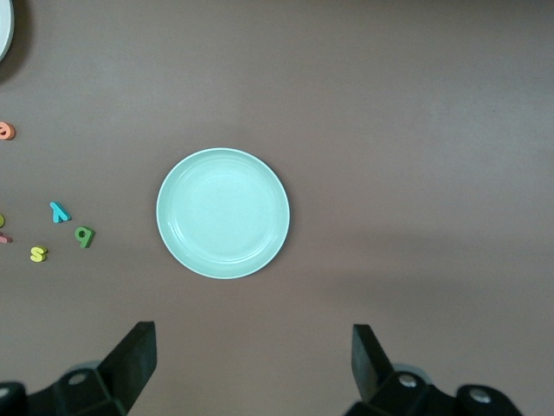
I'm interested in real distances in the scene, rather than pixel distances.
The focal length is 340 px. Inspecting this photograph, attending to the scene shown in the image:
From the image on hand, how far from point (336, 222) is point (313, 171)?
0.287 feet

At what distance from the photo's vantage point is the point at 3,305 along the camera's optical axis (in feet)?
1.830

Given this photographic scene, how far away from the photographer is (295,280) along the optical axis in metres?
0.543

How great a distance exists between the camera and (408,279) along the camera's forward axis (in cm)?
54.0

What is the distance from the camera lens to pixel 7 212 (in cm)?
53.0

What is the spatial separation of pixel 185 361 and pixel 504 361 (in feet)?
1.781

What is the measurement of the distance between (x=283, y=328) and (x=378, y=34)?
47.8 cm

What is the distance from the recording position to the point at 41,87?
49.7 centimetres

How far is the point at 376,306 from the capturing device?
549 mm

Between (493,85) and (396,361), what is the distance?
0.463 meters

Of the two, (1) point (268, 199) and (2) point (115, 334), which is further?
(2) point (115, 334)

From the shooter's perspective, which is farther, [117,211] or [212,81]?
[117,211]

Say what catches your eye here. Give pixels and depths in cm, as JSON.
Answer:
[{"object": "green plate", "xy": [222, 213], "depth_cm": 51.9}]

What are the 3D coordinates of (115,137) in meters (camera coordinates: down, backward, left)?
(-0.110, -0.508, 0.250)

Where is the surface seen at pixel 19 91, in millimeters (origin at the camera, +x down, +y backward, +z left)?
(-177, -498, 389)

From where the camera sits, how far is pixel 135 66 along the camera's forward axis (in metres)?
0.490

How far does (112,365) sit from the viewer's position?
0.114m

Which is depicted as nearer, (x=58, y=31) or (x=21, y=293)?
(x=58, y=31)
